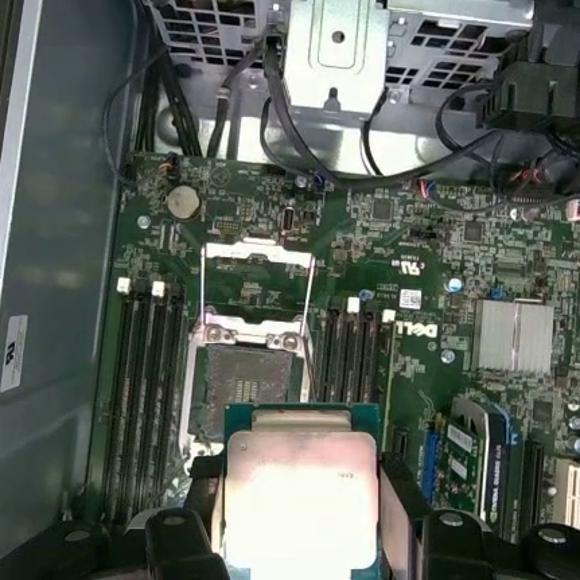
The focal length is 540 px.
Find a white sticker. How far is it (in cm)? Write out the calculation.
Position in the image: (18, 327)
Opposite edges: (9, 389), (18, 317)
Span in the image = √((18 − 9)² + (389 − 317)²) = 73 px
Real span ≈ 2.9 cm
Depth = focal length × real span / span in the image = 540 × 2.9 / 73 = 21.5 cm
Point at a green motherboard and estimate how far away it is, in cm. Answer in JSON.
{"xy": [403, 303], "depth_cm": 32.8}
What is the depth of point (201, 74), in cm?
35.6
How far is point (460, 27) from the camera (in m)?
0.267
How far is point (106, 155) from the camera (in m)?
0.299
